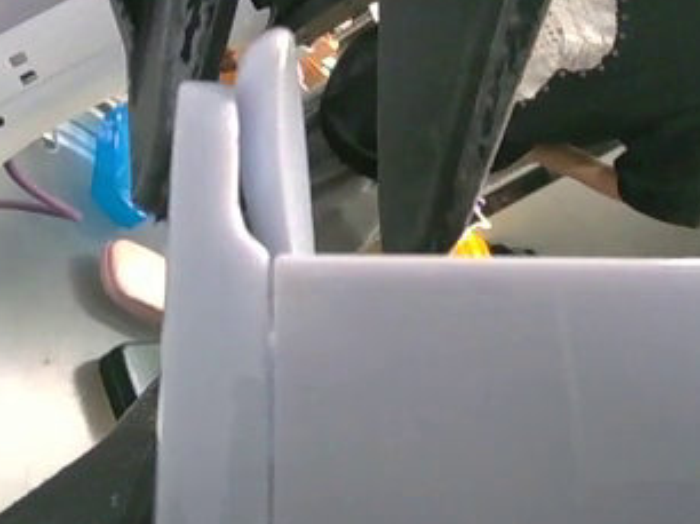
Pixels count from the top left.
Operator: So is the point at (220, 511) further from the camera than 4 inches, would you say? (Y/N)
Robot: N
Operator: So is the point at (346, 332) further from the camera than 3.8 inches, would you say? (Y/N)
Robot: N
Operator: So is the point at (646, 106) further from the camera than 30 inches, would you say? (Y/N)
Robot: Y
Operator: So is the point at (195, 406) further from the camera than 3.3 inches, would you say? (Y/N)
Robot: N
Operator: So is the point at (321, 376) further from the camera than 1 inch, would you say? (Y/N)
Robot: Y
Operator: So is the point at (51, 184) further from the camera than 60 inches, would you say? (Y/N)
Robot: N
